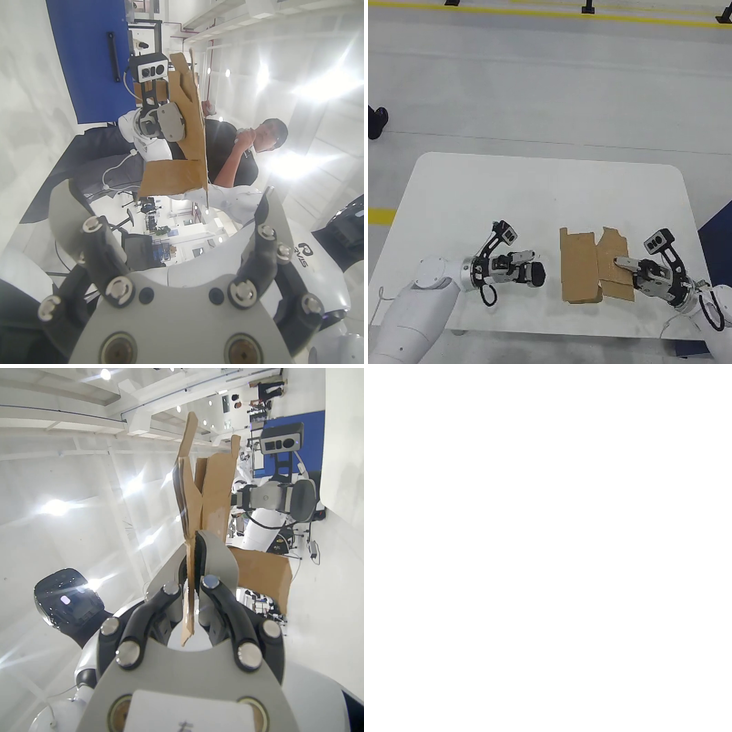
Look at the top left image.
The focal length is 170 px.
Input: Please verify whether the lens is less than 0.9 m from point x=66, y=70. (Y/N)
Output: Y
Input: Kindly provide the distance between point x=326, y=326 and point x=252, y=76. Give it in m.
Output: Around 6.399 m
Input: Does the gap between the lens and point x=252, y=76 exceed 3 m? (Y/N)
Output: Y
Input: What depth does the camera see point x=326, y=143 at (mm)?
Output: Around 3840 mm
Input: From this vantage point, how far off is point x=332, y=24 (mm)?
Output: Around 3270 mm
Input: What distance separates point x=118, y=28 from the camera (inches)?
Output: Around 18.5 in
